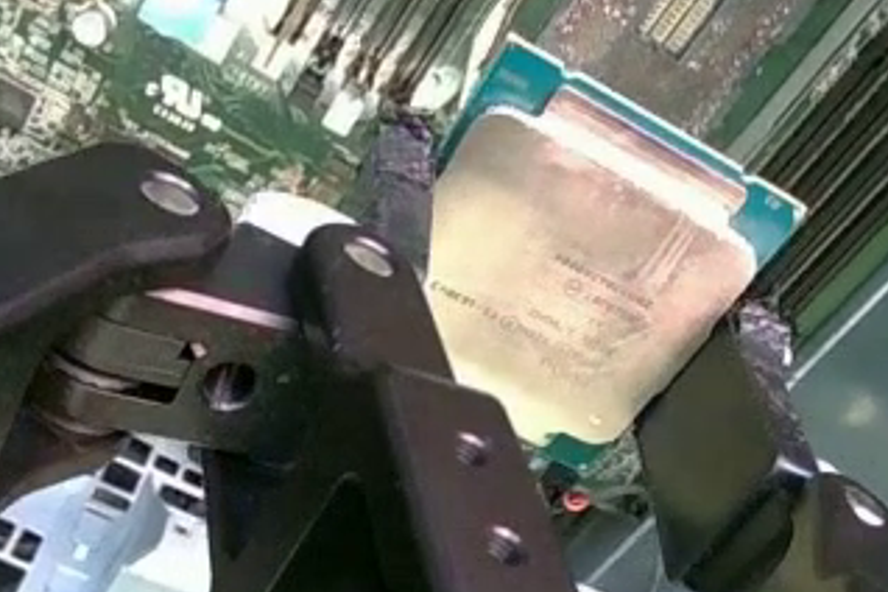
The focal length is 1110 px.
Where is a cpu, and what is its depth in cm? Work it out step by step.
Pixel: (604, 249)
Endpoints: (434, 178), (699, 343)
Size in the image = √((699 - 434)² + (343 - 178)²) = 312 px
Actual size ≈ 4.2 cm
Depth = focal length · actual size / size in the image = 1110 · 4.2 / 312 = 14.9 cm
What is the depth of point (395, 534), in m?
0.08
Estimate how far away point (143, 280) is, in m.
0.10
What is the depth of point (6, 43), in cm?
27.8
